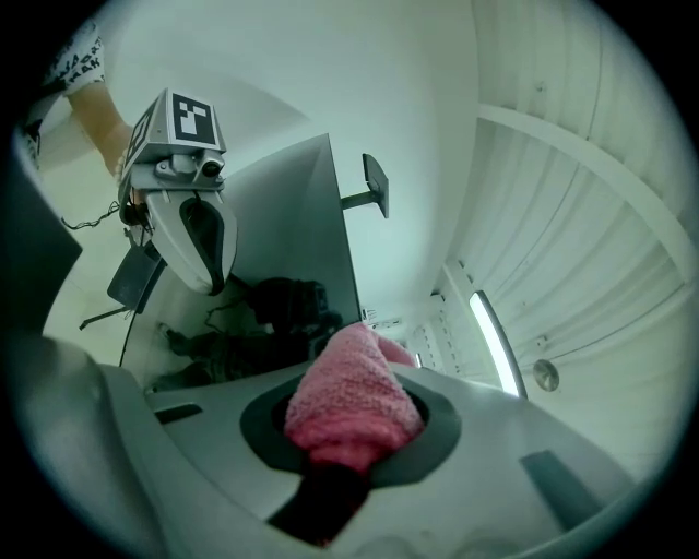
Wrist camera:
Input: Estimate the distance from the camera to point column 437, row 280.
A: 227.2 cm
B: 426.9 cm
Output: A
Input: How far away from the viewer does point column 398, row 149 sit?
A: 200.0 cm
B: 92.1 cm
Output: B
Input: 60 cm: is point column 494, row 262 farther than that from the camera?
A: No
B: Yes
Output: B
